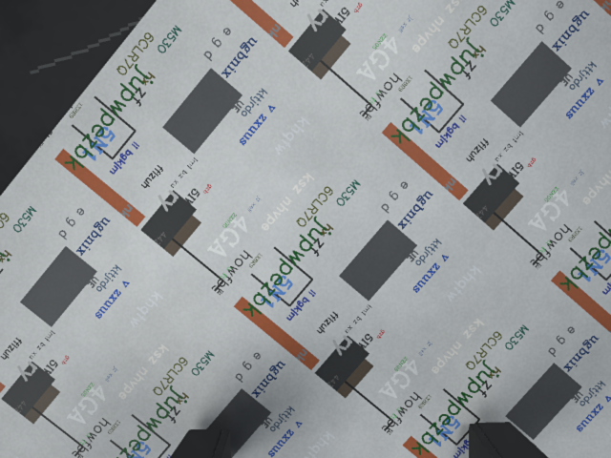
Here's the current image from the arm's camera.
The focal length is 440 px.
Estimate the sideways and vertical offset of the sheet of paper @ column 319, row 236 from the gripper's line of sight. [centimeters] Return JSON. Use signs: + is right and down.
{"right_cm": -1, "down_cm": -6}

